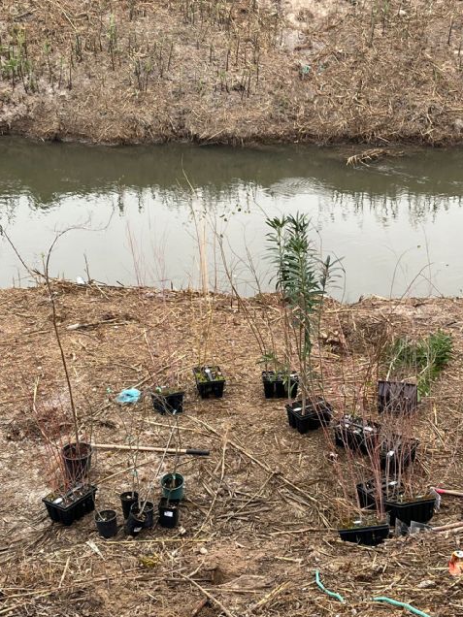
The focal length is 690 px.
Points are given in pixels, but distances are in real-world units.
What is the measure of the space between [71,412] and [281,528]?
5.41 feet

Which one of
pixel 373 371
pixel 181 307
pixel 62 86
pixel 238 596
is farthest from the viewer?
pixel 62 86

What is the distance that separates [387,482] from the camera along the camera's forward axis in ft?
10.9

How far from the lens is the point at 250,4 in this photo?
47.2 ft

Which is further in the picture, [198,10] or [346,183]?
[198,10]

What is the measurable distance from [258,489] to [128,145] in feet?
31.2

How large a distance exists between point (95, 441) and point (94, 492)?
2.04 feet

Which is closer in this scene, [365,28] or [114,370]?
[114,370]

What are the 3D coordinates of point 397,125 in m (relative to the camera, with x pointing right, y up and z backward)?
(2.94, 3.24, -12.24)

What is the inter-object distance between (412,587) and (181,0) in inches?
545

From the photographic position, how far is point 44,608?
8.76ft

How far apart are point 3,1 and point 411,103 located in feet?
27.2

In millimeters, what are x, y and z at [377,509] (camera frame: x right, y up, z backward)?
(680, -941, -3229)

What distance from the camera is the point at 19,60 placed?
12357 mm

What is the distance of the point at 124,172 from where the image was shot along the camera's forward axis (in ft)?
35.4

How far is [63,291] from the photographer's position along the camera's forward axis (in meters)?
6.16

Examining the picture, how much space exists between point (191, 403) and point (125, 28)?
36.6 feet

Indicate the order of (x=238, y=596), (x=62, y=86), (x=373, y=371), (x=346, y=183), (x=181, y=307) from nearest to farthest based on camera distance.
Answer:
(x=238, y=596) → (x=373, y=371) → (x=181, y=307) → (x=346, y=183) → (x=62, y=86)

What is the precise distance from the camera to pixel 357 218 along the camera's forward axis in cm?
888

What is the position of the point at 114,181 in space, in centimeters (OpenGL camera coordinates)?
(-175, 189, -1030)

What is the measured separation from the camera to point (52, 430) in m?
4.06

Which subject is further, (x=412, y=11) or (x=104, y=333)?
(x=412, y=11)

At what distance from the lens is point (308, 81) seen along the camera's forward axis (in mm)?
13087
